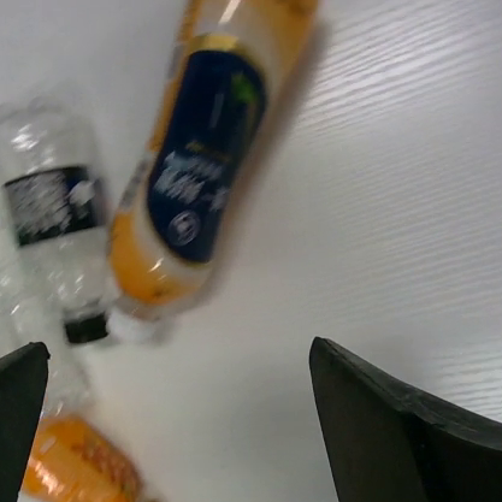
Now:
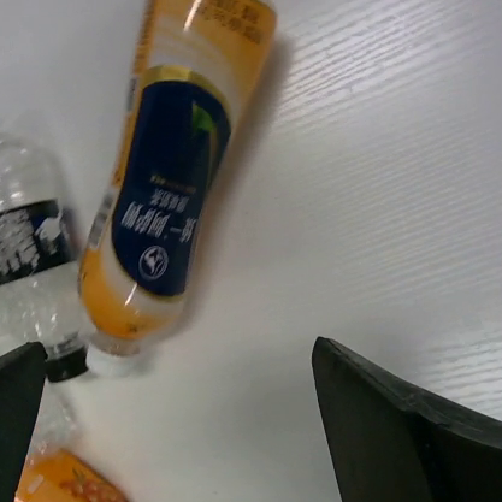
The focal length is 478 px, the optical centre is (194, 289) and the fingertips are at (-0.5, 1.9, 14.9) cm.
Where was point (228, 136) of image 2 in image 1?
[264, 111]
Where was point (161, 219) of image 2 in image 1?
[195, 185]
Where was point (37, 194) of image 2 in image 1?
[72, 158]
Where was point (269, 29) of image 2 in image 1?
[312, 6]
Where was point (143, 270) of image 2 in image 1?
[173, 235]
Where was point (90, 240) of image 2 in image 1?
[123, 203]
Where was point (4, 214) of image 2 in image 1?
[38, 175]
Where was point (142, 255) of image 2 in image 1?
[173, 220]
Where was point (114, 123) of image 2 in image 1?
[149, 100]
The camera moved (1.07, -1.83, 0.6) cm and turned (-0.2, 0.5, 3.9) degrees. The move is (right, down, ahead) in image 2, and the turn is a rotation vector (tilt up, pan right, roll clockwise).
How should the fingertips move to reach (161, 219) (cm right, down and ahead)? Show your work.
Match in image 1: (195, 185)
Lens distortion: small
Corrected for the turn = (195, 185) rotated by (0.2, -0.5, -3.9) degrees = (184, 184)
Parallax in y = 184 - 219 = -35 px
Pixels from centre = 184 - 289 = -105 px
Depth = (focal length × move down - pixels from centre × move ahead) / parallax = (478 × (-1.83) - (-105) × 0.6) / (-35) = (-874.74 - (-63)) / (-35) = -811.74 / (-35) = 23.2 cm
Right of the camera = (x - centre x) × depth / focal length = (161 - 194) × 23.2 / 478 = -1.6 cm
Down from the camera = (y - centre y) × depth / focal length = (219 - 289) × 23.2 / 478 = -3.4 cm
Offset = (right, down, depth) - fingertips = (-1.6, -3.4, 23.2) - (-0.5, 1.9, 14.9) = (-1.1, -5.3, 8.3) cm
Between the fingers? no
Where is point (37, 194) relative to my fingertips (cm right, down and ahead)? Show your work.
Match in image 1: (72, 158)
Lens distortion: small
Corrected for the turn = (72, 158) rotated by (0.2, -0.5, -3.9) degrees = (59, 165)
Parallax in y = 165 - 194 = -29 px
Pixels from centre = 165 - 289 = -124 px
Depth = (focal length × move down - pixels from centre × move ahead) / parallax = (478 × (-1.83) - (-124) × 0.6) / (-29) = (-874.74 - (-74.4)) / (-29) = -800.34 / (-29) = 27.6 cm
Right of the camera = (x - centre x) × depth / focal length = (37 - 194) × 27.6 / 478 = -9.1 cm
Down from the camera = (y - centre y) × depth / focal length = (194 - 289) × 27.6 / 478 = -5.5 cm
Offset = (right, down, depth) - fingertips = (-9.1, -5.5, 27.6) - (-0.5, 1.9, 14.9) = (-8.6, -7.4, 12.7) cm
Between the fingers? no
